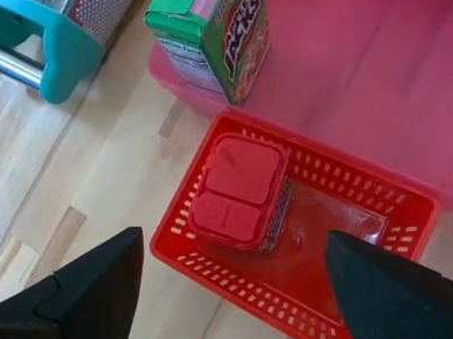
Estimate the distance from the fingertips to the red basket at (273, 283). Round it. About 19 cm.
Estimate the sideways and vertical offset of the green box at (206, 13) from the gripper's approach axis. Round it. In the gripper's own frame, pointing the fingers straight at the green box at (206, 13) calls for a shift of 1 cm to the left and 7 cm up.
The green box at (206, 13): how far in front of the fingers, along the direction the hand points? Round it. About 13 cm.
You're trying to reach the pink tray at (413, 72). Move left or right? Right, judging by the image.
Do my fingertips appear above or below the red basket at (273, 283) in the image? The fingertips appear above the red basket at (273, 283) in the image.
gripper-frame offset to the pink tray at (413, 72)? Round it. You'd move 16 cm to the right, 4 cm up and 21 cm forward.
